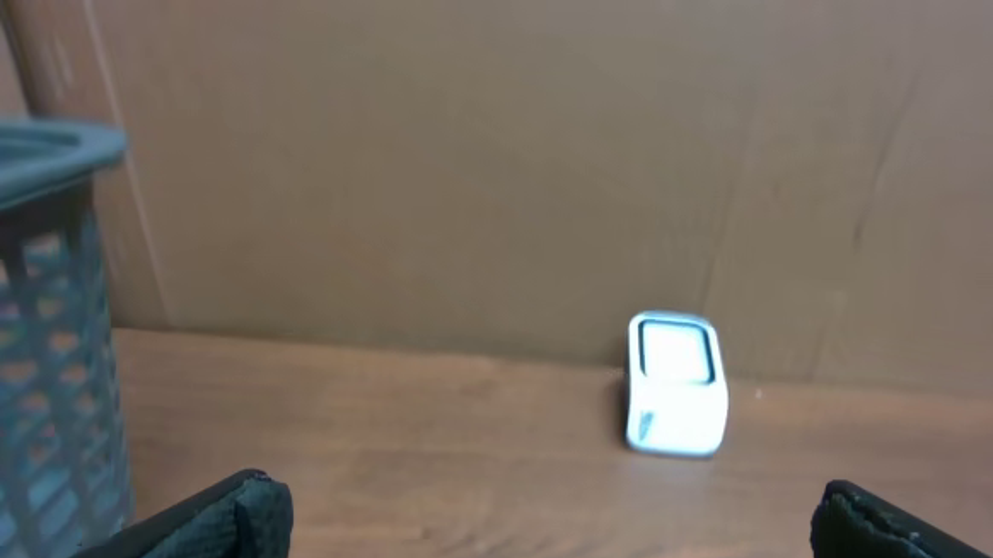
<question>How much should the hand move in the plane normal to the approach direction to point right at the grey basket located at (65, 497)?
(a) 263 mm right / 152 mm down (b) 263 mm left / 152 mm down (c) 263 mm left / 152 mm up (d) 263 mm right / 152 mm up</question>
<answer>b</answer>
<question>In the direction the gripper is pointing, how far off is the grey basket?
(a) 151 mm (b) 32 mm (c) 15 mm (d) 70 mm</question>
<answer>a</answer>
